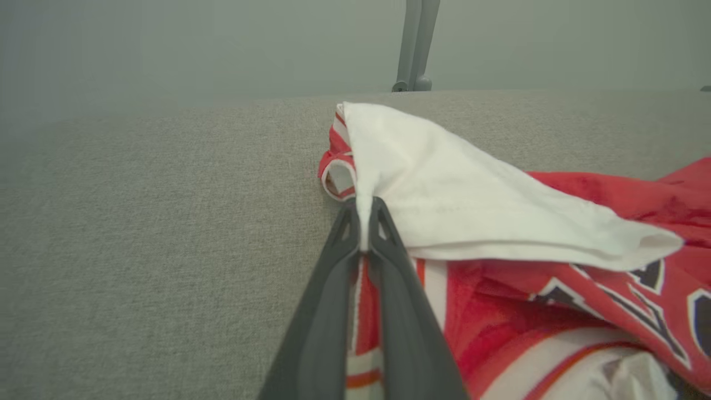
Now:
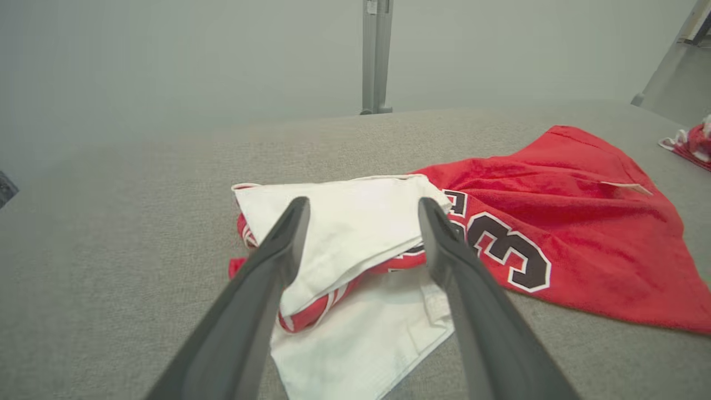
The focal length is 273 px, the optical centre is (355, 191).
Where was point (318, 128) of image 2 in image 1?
hidden
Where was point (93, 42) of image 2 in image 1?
out of view
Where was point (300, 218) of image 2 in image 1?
moved
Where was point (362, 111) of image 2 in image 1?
[396, 83]
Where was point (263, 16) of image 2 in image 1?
out of view
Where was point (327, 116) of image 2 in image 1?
[354, 87]
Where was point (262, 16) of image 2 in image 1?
out of view
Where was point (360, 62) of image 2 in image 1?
[402, 20]
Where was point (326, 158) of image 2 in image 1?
hidden
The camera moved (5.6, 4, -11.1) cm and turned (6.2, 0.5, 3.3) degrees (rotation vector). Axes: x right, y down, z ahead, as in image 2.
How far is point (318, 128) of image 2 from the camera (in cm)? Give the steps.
Match in image 1: hidden, so can't triangulate
Depth by eye ~ 40.1 cm
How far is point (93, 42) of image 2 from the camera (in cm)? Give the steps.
Match in image 1: out of view, so can't triangulate
Depth by eye ~ 53.1 cm
